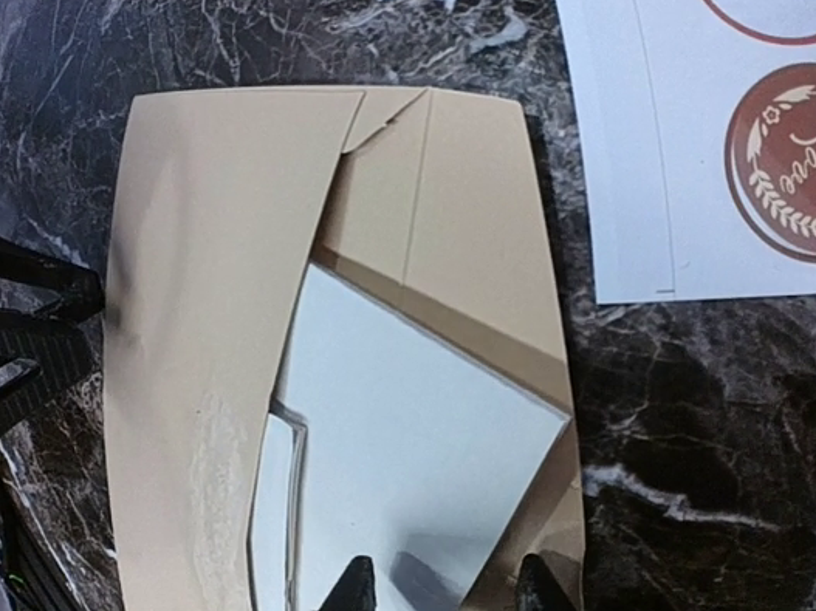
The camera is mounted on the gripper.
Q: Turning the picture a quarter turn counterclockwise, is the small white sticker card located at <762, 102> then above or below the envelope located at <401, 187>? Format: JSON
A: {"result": "above"}
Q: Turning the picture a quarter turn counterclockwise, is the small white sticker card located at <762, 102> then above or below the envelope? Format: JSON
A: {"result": "above"}
